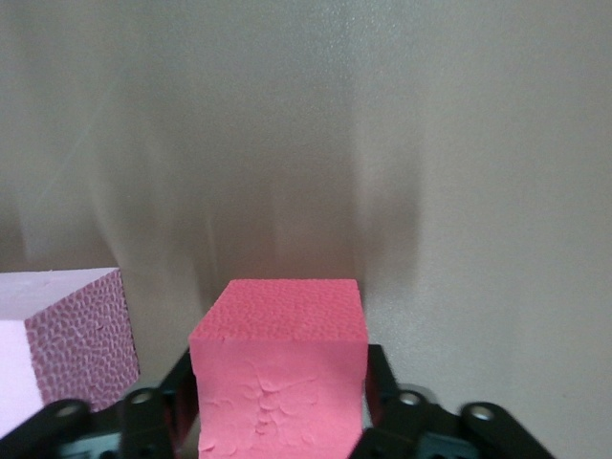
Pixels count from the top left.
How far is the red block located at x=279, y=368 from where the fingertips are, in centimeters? approx. 4.6 cm
